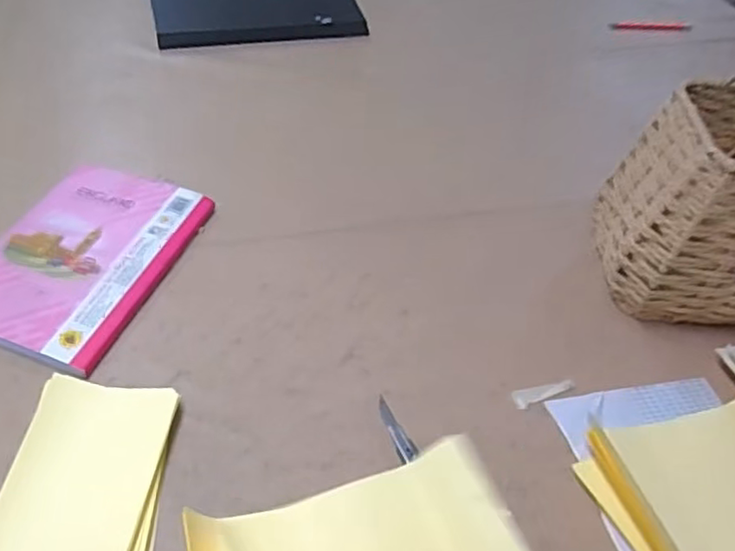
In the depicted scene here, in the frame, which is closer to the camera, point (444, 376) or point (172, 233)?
point (444, 376)

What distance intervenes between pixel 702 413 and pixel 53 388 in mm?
546

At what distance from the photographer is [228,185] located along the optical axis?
75.3 cm

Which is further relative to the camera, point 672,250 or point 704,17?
point 704,17

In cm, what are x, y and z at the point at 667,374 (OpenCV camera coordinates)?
(26.5, 9.3, 61.5)

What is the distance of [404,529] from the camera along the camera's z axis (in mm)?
436

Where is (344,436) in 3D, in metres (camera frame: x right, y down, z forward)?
(-0.020, 0.134, 0.523)

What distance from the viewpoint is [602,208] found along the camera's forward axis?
683 mm

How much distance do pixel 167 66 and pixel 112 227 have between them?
1.135ft

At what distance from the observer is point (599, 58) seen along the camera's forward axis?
3.373 feet

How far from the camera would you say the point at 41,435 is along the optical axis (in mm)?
463

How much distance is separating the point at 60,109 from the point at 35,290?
0.33m

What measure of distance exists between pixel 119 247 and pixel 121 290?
0.189ft

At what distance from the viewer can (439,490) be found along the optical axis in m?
0.45

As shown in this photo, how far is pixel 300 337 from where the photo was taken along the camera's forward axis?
0.59 meters

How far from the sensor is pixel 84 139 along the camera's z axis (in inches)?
30.63

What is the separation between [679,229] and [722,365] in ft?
0.44

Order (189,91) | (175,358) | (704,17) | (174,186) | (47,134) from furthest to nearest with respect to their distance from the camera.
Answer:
(704,17) > (189,91) > (47,134) > (174,186) > (175,358)

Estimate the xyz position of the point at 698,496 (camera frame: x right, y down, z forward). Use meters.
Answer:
(0.254, 0.174, 0.524)

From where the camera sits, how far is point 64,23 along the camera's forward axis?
2.981 feet

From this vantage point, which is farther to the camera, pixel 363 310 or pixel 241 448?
pixel 363 310

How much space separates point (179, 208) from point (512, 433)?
0.40 metres

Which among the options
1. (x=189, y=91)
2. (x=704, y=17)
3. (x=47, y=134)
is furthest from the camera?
(x=704, y=17)
